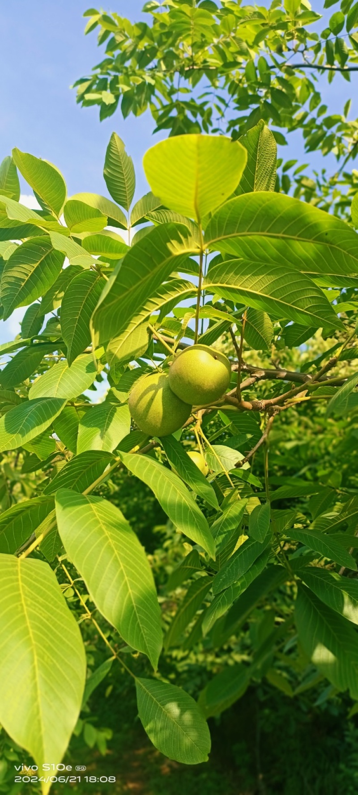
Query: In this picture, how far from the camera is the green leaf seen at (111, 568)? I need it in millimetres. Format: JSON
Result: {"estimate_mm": 429}
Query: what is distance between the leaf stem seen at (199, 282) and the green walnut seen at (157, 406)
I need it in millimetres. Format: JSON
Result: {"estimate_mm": 91}
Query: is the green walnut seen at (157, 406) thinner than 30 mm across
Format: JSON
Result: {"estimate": false}
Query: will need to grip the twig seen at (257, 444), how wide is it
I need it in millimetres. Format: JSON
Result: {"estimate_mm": 4}
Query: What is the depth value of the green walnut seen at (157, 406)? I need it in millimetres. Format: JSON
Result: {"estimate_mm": 554}
